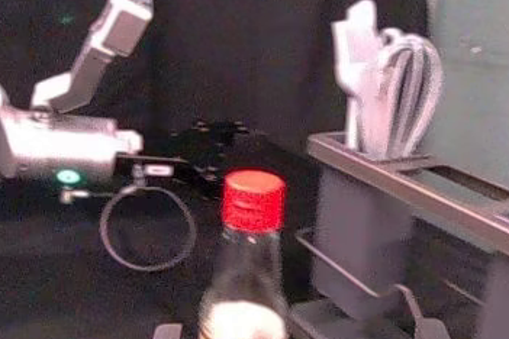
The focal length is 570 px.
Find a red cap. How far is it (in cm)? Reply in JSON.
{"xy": [253, 194], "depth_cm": 27.7}
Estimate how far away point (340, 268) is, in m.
0.408
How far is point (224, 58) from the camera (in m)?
0.970
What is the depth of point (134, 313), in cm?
46.1
